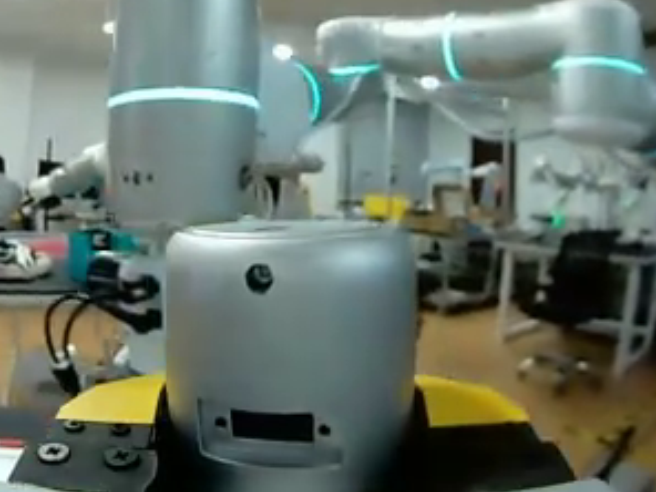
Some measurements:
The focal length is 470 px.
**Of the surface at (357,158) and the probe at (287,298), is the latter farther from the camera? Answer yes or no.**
No.

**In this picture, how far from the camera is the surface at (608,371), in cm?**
250.9

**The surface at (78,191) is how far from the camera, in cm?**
134.4

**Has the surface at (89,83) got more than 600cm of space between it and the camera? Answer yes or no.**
No.

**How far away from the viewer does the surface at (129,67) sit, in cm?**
24.3

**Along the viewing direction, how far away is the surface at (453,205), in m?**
4.285

